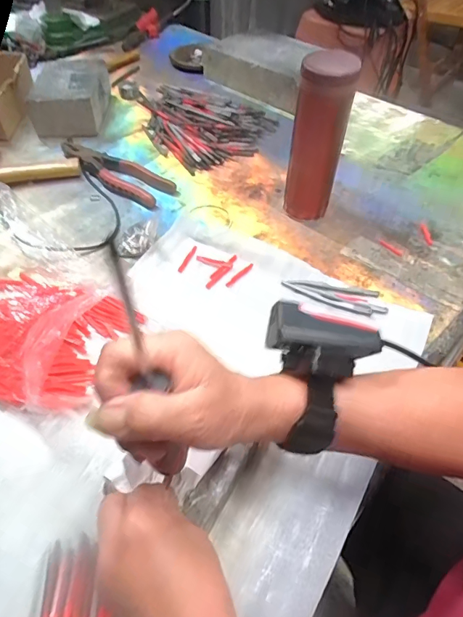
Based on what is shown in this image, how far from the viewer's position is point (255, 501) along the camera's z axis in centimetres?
34.6

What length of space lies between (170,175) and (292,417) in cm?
47.1

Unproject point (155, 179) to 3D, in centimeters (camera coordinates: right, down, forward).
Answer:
(-10.8, -18.3, 62.1)

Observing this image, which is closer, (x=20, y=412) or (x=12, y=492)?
(x=12, y=492)

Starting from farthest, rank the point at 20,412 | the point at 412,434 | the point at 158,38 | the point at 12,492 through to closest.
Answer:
the point at 158,38 → the point at 20,412 → the point at 12,492 → the point at 412,434

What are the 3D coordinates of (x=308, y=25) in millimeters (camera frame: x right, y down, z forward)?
(238, -879, 1357)

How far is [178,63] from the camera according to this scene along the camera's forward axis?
886 millimetres

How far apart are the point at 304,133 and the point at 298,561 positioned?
42.8cm

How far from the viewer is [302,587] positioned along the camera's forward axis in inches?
11.74

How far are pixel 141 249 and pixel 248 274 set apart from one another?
132 mm

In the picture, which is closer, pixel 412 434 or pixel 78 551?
pixel 412 434

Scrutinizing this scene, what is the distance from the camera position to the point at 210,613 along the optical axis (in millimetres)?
221

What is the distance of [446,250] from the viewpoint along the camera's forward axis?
53.8 centimetres

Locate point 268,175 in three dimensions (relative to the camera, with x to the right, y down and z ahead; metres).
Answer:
(0.054, -0.194, 0.635)

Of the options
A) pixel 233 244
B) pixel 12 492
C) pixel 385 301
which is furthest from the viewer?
pixel 233 244

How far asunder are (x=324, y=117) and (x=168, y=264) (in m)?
0.239

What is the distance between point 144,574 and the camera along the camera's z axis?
226 millimetres

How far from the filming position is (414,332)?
460mm

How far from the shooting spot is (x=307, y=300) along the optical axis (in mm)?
485

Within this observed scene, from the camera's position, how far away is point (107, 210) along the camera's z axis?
1.919ft

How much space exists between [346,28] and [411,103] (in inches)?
32.68

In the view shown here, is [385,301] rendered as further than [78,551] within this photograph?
Yes

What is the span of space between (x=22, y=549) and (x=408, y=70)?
2364 millimetres
